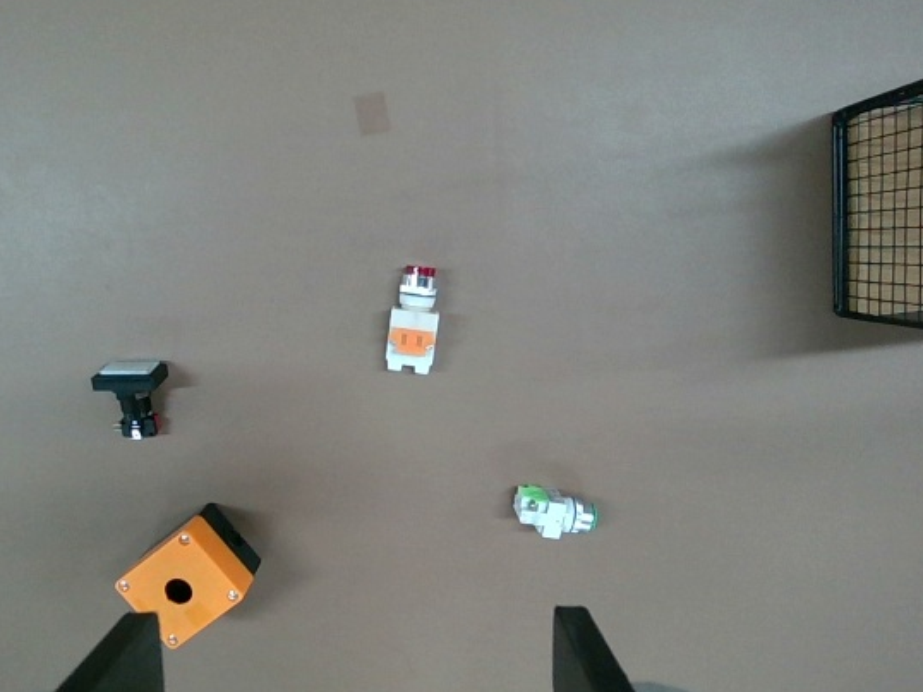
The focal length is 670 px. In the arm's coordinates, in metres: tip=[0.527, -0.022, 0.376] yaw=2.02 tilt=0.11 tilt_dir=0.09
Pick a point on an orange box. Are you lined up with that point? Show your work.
Orange box: pixel (198, 572)
Spot straight below the gripper: (407, 365)
Offset right in the image: about -0.165 m
Offset up in the image: about -0.153 m
Image right, in the arm's axes = (cos(yaw), sin(yaw)) = (cos(2.02), sin(2.02)) = (-0.434, 0.901)
Image up, in the arm's axes = (-sin(yaw), cos(yaw)) = (-0.901, -0.434)
Move = offset right * image right + offset up * image up = -0.165 * (-0.434, 0.901) + (-0.153) * (-0.901, -0.434) = (0.209, -0.082) m
Target = tip + move = (0.527, -0.022) + (0.209, -0.082) = (0.736, -0.104) m
Distance to move = sqrt(0.209^2 + (-0.082)^2) = 0.225 m
Lined up (within 0.02 m)? 0.225 >= 0.02, so no
